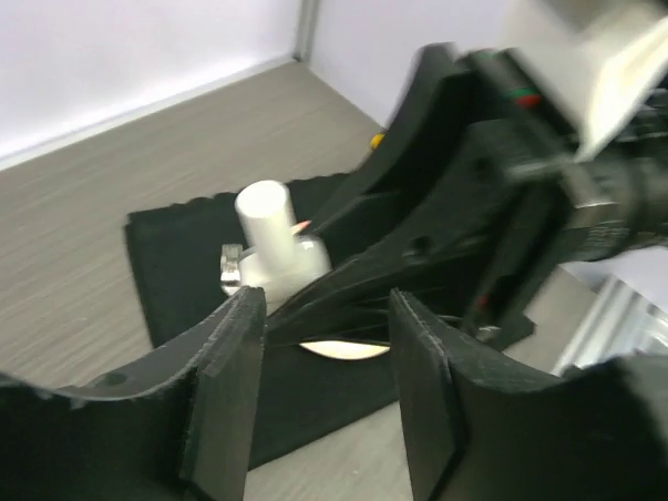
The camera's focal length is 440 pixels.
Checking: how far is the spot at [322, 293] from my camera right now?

15.9 cm from the camera.

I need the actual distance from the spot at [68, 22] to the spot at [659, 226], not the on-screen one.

Roughly 67.8 cm in a straight line.

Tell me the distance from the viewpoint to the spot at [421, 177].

Close to 16.6 cm.

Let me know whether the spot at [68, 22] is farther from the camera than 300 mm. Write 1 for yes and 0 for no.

1

